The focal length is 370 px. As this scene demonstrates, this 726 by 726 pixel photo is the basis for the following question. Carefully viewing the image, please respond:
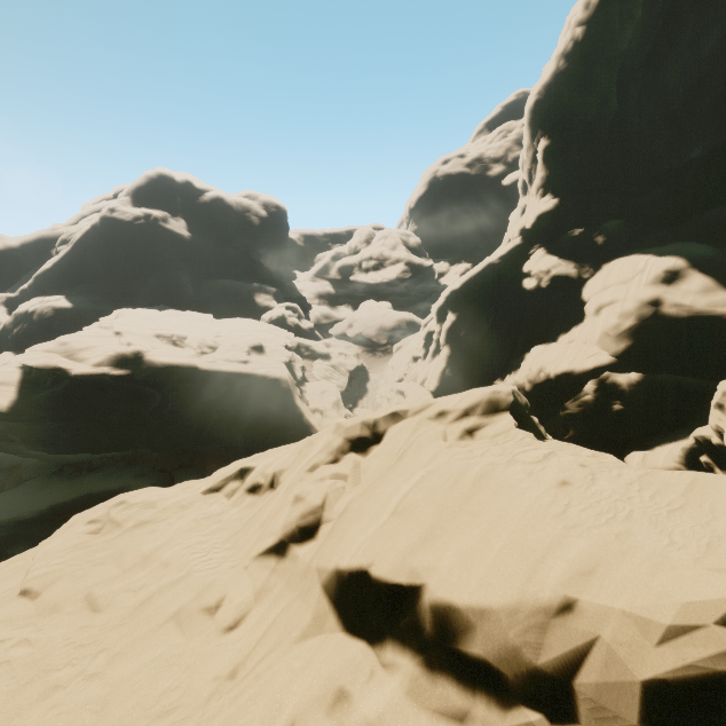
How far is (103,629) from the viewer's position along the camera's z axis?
29.4ft

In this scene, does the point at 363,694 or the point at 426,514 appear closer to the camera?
the point at 363,694

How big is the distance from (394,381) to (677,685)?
46318 millimetres

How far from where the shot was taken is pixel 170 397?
116 feet

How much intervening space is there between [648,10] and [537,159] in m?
12.0

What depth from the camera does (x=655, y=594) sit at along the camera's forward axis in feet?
16.4

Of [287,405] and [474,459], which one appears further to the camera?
[287,405]

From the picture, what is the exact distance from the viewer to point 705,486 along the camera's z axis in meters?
6.49

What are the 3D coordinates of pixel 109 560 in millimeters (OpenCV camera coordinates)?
(-7328, 5710, 10589)

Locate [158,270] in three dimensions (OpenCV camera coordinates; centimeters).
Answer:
(-3528, -1589, 6342)

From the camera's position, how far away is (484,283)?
3687cm

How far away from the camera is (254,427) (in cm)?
3570

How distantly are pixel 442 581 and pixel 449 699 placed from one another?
1.64m

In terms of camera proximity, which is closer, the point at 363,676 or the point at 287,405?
the point at 363,676

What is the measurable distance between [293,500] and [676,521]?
27.6 feet

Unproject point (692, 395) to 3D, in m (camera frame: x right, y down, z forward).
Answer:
(21.72, 2.16, 24.10)

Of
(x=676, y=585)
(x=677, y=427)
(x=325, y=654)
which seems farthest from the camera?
(x=677, y=427)

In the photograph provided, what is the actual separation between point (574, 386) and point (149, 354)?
37385mm

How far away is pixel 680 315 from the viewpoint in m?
24.1

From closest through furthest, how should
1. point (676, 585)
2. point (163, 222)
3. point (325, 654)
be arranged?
1. point (676, 585)
2. point (325, 654)
3. point (163, 222)

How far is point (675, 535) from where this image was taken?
18.6 ft

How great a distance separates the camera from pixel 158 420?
117ft

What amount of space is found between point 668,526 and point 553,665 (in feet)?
9.39
